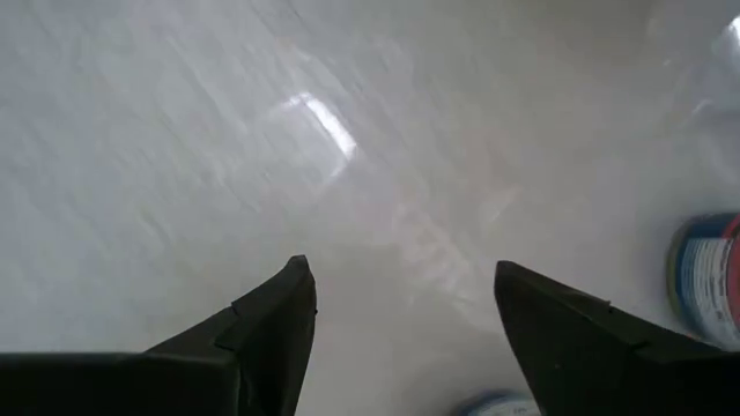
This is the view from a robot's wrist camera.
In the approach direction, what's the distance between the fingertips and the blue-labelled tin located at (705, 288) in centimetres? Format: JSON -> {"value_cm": 7.1}
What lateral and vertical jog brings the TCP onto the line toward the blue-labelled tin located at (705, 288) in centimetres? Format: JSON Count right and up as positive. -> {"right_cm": 16.1, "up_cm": -5.0}
